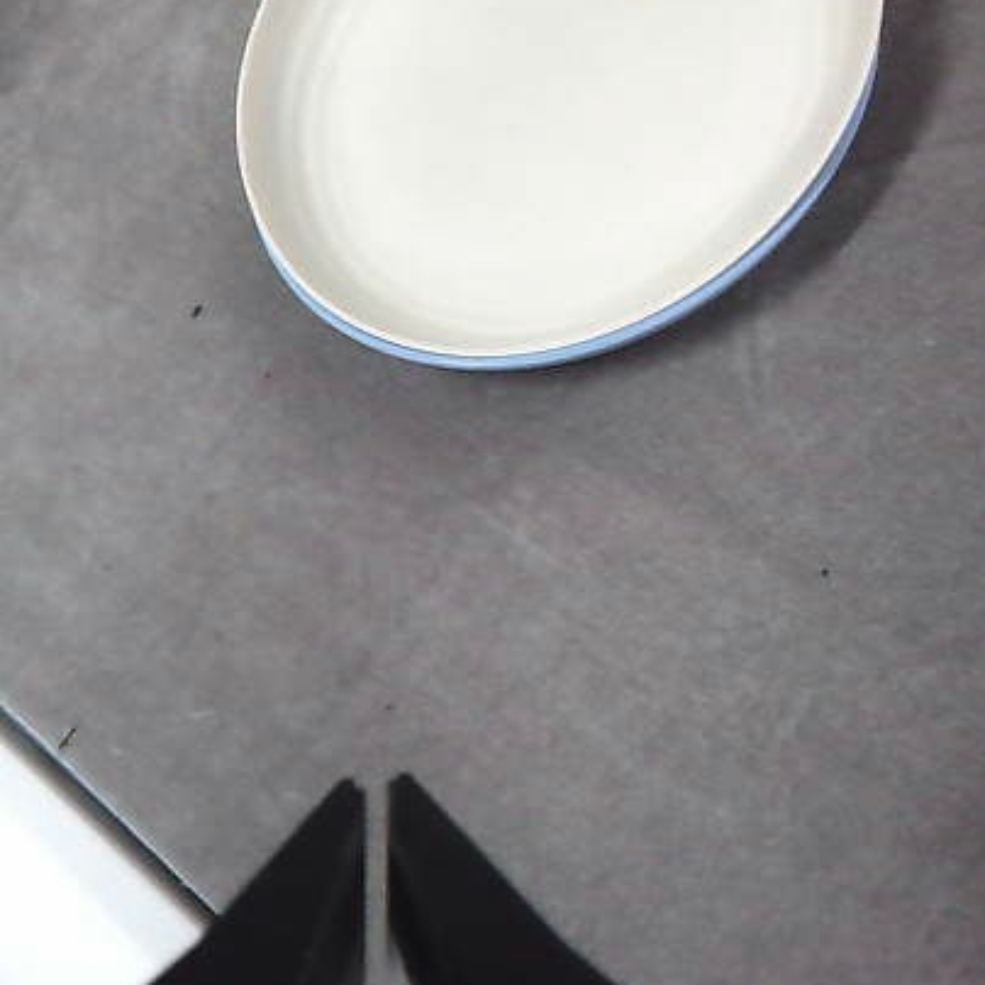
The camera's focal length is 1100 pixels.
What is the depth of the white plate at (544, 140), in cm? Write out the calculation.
Real size ~ 18.7 cm
Edges: (240, 169), (835, 169)
Size in pixels = 835 - 240 = 595 px
Distance = focal length * real size / size in pixels = 1100 * 18.7 / 595 = 34.6 cm
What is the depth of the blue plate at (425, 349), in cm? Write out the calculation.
Real size ~ 18.7 cm
Edges: (240, 169), (837, 169)
Size in pixels = 837 - 240 = 597 px
Distance = focal length * real size / size in pixels = 1100 * 18.7 / 597 = 34.5 cm
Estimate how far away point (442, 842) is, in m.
0.104
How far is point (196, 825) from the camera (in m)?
0.340
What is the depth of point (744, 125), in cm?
33.2
